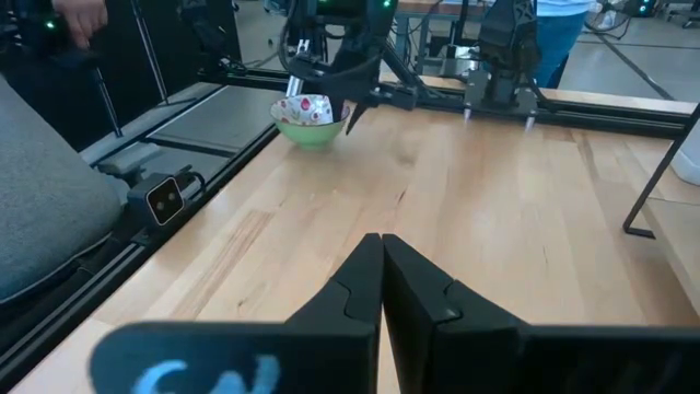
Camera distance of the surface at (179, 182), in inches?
16.2 inches.
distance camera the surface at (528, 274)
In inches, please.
13.4 inches.
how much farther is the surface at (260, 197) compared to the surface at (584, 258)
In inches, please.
3.8 inches.
